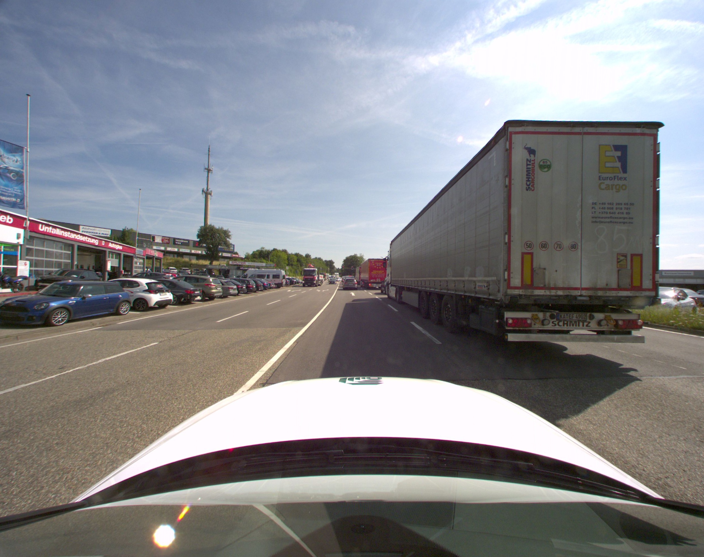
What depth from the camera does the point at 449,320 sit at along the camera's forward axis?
712cm

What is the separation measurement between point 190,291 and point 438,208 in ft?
48.7

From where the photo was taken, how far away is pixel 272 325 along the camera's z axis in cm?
876

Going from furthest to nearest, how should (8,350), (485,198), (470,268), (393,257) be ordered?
(393,257) > (8,350) > (470,268) > (485,198)

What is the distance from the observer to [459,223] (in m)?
6.29

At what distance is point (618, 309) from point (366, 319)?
6.70m

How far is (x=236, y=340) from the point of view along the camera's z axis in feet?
22.1

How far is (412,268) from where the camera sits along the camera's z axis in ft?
37.0

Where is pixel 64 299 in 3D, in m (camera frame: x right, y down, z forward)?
(-10.34, 0.79, 9.32)

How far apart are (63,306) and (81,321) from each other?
1.16 metres

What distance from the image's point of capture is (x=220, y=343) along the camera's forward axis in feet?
21.0

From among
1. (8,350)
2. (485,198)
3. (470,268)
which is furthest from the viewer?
(8,350)

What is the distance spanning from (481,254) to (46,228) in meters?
27.0

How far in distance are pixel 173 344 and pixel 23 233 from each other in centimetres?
1905

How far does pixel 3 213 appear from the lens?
48.1ft

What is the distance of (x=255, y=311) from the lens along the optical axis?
12.7 meters

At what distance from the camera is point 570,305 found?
5.40 m

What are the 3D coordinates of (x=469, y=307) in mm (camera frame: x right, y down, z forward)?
(2871, 771, 6698)

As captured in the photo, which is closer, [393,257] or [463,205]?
[463,205]

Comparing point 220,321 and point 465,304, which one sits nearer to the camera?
point 465,304

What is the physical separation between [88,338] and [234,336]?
13.4 feet

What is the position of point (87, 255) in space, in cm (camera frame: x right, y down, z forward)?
(-3511, -270, 3429)

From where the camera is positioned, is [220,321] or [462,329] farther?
[220,321]
